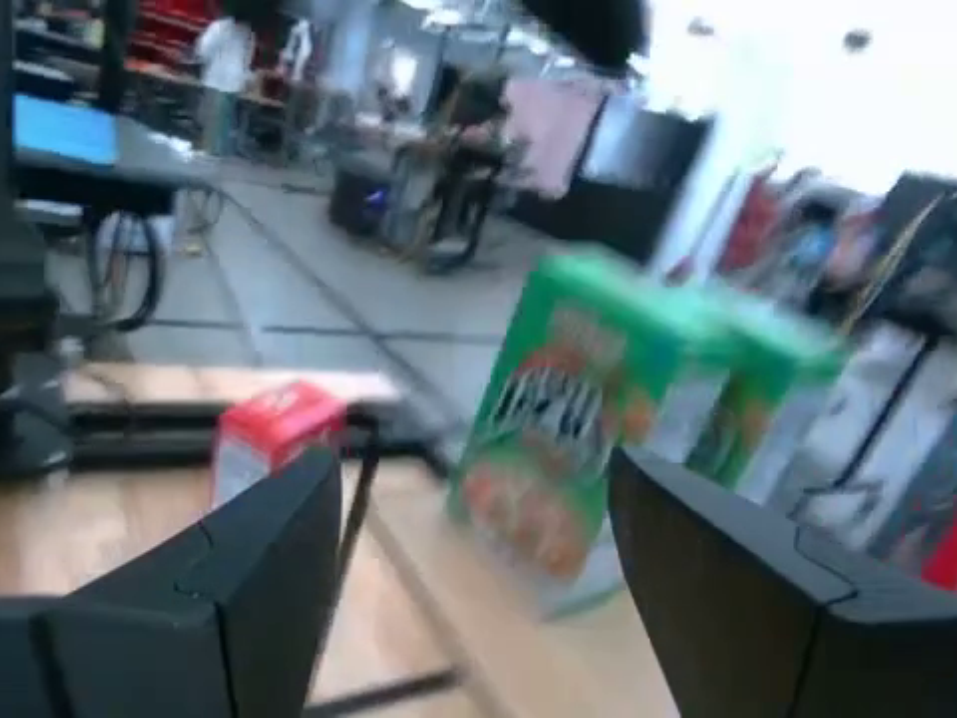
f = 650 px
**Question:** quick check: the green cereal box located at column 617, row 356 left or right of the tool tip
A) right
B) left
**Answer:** A)

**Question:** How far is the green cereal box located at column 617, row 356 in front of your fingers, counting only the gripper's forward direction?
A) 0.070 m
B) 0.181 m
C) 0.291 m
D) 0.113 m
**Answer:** D)

